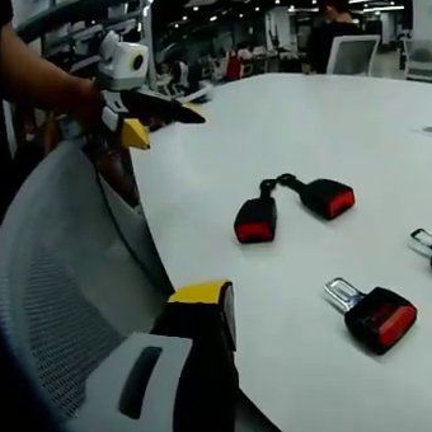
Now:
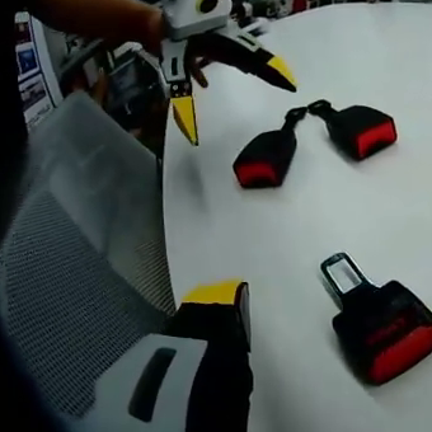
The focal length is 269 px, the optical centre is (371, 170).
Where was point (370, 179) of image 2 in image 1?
[341, 232]
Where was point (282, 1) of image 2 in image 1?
[217, 63]
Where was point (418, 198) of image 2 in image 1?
[378, 241]
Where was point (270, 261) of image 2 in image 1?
[280, 292]
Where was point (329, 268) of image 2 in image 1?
[331, 287]
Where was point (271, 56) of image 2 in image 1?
moved
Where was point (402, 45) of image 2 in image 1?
[342, 122]
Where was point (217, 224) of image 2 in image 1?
[224, 271]
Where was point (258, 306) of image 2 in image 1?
[280, 324]
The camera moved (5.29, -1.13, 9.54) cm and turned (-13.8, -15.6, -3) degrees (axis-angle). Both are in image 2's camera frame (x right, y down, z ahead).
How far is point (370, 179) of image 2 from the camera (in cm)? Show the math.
Match in image 1: (341, 232)
Lens distortion: small
Corrected for the turn = (341, 232) rotated by (13.8, 15.6, 3) degrees = (413, 166)
Disparity in x = 413 - 370 = 43 px
Pixels from centre = 413 - 371 = 42 px
Depth = (focal length · move right - pixels from centre · move ahead) / disparity = (269 · 5.29 - 42 · 9.54) / 43 = (1423.01 - 400.68) / 43 = 1022.33 / 43 = 23.8 cm
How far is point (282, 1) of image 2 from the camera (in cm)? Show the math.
Match in image 1: (217, 63)
Lens distortion: too large to triangulate
Depth by eye ≈ 442.9 cm
